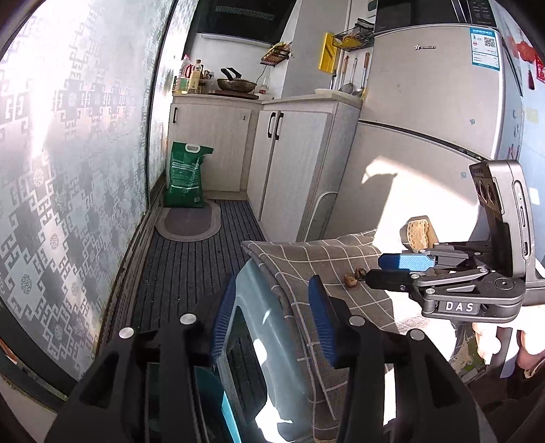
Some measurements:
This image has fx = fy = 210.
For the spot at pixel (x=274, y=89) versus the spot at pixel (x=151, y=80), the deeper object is the spot at pixel (x=274, y=89).
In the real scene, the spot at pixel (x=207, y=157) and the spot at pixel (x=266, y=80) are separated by 0.91 metres, point to point.
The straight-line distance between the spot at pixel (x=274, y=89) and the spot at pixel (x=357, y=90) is 0.65 metres.
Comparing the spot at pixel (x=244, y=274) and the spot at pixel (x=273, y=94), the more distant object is the spot at pixel (x=273, y=94).
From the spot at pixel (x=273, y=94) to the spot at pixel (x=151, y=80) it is 1.01 metres.
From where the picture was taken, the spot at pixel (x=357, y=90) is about 1.07 metres away.
